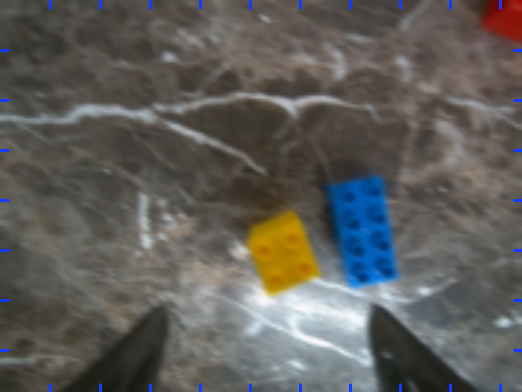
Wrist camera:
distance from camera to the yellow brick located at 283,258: 12.1 cm
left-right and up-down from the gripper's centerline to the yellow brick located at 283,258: Right 0.8 cm, up 0.5 cm
